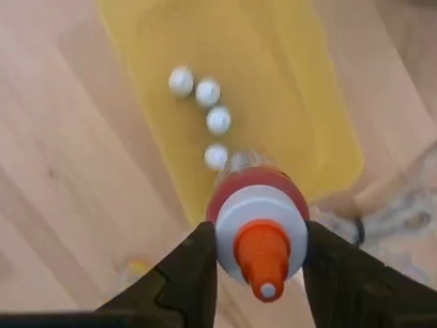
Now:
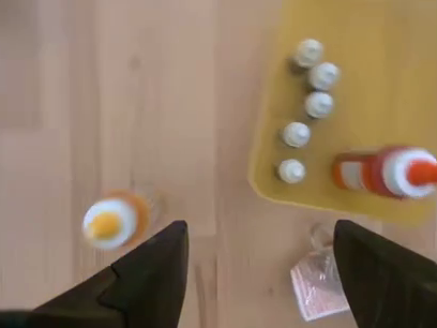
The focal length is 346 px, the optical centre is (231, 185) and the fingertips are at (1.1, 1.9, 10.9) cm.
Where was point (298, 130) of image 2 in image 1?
[213, 155]
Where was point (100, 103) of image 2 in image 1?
[46, 222]
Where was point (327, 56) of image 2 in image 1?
[197, 75]
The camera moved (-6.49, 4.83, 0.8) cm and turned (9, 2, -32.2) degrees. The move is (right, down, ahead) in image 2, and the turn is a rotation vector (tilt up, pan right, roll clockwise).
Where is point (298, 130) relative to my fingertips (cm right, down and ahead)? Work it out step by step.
Match in image 1: (213, 155)
Lens distortion: small
With the camera's turn undone = (213, 155) rotated by (-9, -2, 32.2) degrees = (205, 198)
Disparity in x = 205 - 298 = -93 px
Pixels from centre = 205 - 231 = -26 px
Depth = (focal length * move right - pixels from centre * move ahead) / disparity = (346 * (-6.49) - (-26) * 0.8) / (-93) = (-2245.54 - (-20.8)) / (-93) = -2224.74 / (-93) = 23.9 cm
Right of the camera = (x - centre x) * depth / focal length = (298 - 231) * 23.9 / 346 = 4.6 cm
Down from the camera = (y - centre y) * depth / focal length = (130 - 185) * 23.9 / 346 = -3.8 cm
From the fingertips = (right, down, depth) - fingertips = (4.6, -3.8, 23.9) - (1.1, 1.9, 10.9) = (3.5, -5.7, 13.0) cm
Between the fingers? no
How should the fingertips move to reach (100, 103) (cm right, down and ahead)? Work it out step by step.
Match in image 1: (46, 222)
Lens distortion: small
With the camera's turn undone = (46, 222) rotated by (-9, -2, 32.2) degrees = (24, 165)
Disparity in x = 24 - 100 = -76 px
Pixels from centre = 24 - 231 = -207 px
Depth = (focal length * move right - pixels from centre * move ahead) / disparity = (346 * (-6.49) - (-207) * 0.8) / (-76) = (-2245.54 - (-165.6)) / (-76) = -2079.94 / (-76) = 27.4 cm
Right of the camera = (x - centre x) * depth / focal length = (100 - 231) * 27.4 / 346 = -10.4 cm
Down from the camera = (y - centre y) * depth / focal length = (103 - 185) * 27.4 / 346 = -6.5 cm
From the fingertips = (right, down, depth) - fingertips = (-10.4, -6.5, 27.4) - (1.1, 1.9, 10.9) = (-11.5, -8.4, 16.5) cm
Between the fingers? no
